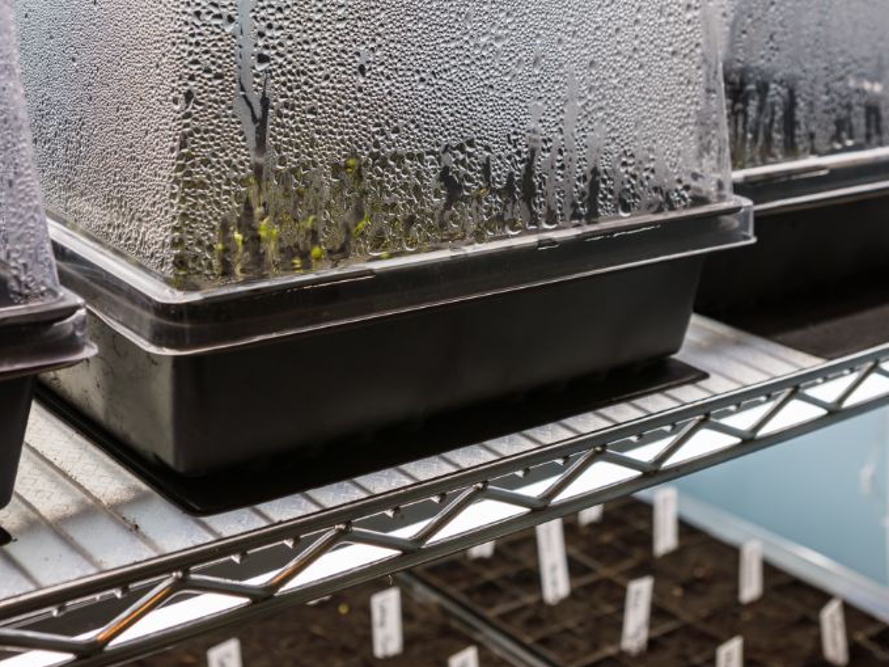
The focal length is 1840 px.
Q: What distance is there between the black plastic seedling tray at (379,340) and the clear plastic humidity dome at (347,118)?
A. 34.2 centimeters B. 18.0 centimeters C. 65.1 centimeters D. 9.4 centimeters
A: D.
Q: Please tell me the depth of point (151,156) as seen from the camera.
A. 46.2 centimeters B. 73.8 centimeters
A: B.
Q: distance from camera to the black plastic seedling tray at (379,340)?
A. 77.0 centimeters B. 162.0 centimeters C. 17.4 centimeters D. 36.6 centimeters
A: A.
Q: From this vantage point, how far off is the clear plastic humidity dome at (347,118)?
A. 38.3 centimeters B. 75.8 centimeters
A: B.
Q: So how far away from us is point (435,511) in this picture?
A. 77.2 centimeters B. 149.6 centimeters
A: A.
